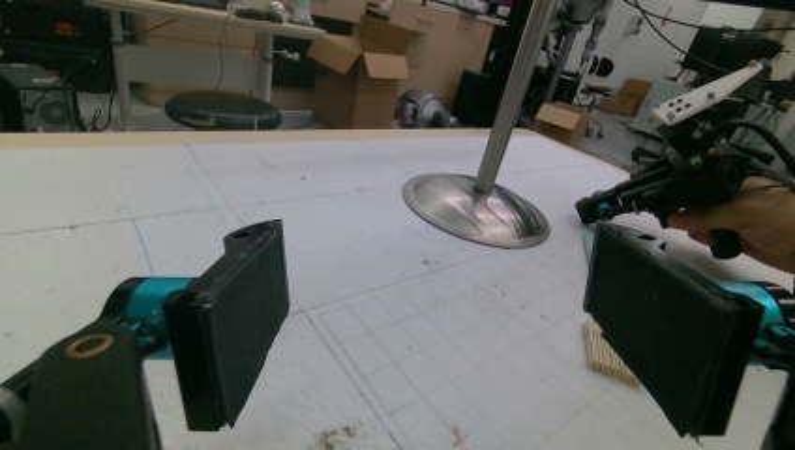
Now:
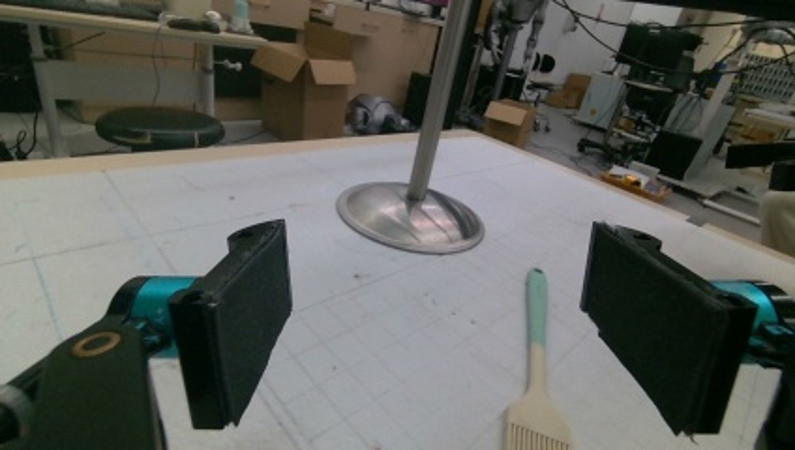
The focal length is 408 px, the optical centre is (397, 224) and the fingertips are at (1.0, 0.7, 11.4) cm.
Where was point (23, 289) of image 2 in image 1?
[126, 246]
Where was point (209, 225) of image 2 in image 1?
[283, 202]
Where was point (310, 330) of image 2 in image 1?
[384, 310]
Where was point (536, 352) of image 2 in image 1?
[608, 353]
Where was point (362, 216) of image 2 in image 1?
[428, 205]
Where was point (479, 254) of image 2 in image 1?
[545, 251]
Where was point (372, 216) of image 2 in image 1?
[438, 205]
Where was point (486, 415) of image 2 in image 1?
[561, 409]
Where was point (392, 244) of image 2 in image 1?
[459, 234]
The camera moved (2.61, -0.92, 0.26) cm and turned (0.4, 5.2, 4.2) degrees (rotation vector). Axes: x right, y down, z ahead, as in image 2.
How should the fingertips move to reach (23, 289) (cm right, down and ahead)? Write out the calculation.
Match in image 1: (126, 246)
Lens distortion: small
Without the rotation = (126, 246) rotated by (-0.4, -5.2, -4.2) degrees = (72, 273)
Disparity in x = 72 - 23 = 49 px
Pixels from centre = 72 - 397 = -325 px
Depth = (focal length · move right - pixels from centre · move ahead) / disparity = (408 · 2.61 - (-325) · 0.26) / 49 = (1064.88 - (-84.5)) / 49 = 1149.38 / 49 = 23.5 cm
Right of the camera ≈ -21.8 cm
Down from the camera ≈ 3.8 cm
Offset = (right, down, depth) - fingertips = (-21.8, 3.8, 23.5) - (1.0, 0.7, 11.4) = (-22.8, 3.1, 12.1) cm
Between the fingers? no
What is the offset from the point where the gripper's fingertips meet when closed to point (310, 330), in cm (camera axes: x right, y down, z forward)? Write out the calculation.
Match in image 1: (384, 310)
Lens distortion: small
Without the rotation = (384, 310) rotated by (-0.4, -5.2, -4.2) degrees = (353, 316)
Disparity in x = 353 - 310 = 43 px
Pixels from centre = 353 - 397 = -44 px
Depth = (focal length · move right - pixels from centre · move ahead) / disparity = (408 · 2.61 - (-44) · 0.26) / 43 = (1064.88 - (-11.44)) / 43 = 1076.32 / 43 = 25.0 cm
Right of the camera = (x - centre x) · depth / focal length = (310 - 397) · 25.0 / 408 = -5.3 cm
Down from the camera = (y - centre y) · depth / focal length = (330 - 224) · 25.0 / 408 = 6.5 cm
Offset = (right, down, depth) - fingertips = (-5.3, 6.5, 25.0) - (1.0, 0.7, 11.4) = (-6.3, 5.8, 13.6) cm
Between the fingers? no
